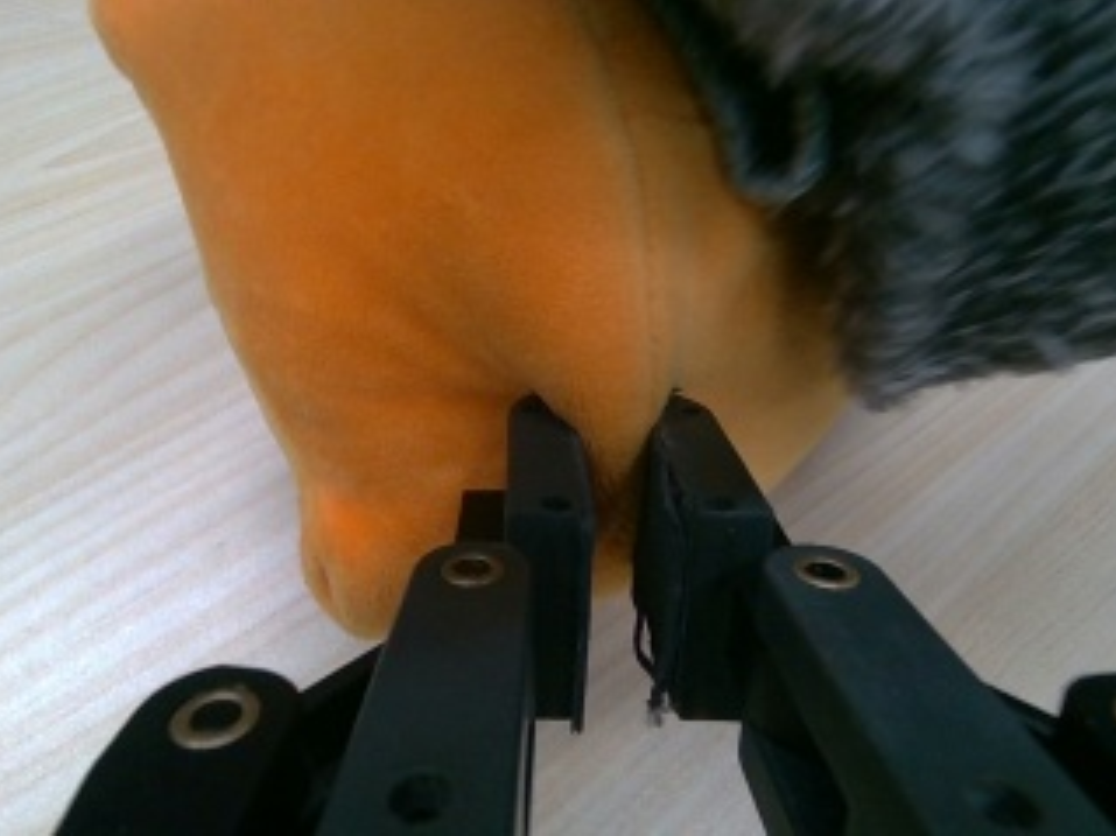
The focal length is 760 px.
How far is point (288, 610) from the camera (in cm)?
15.6
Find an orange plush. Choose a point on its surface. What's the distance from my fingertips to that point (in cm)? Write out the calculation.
Where the fingertips would meet: pixel (603, 466), depth ≈ 11.4 cm
Orange plush: pixel (484, 239), depth ≈ 10.4 cm
Ahead = object depth - fingertip depth = 10.4 - 11.4 = -1.0 cm
Right of the fingertips ≈ -1.7 cm
Down from the fingertips ≈ -3.2 cm
Straight-line distance = √(ahead² + right² + down²) = √((-1.0)² + (-1.7)² + (-3.2)²) = 3.8 cm
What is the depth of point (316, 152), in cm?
10.5
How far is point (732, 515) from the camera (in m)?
0.076
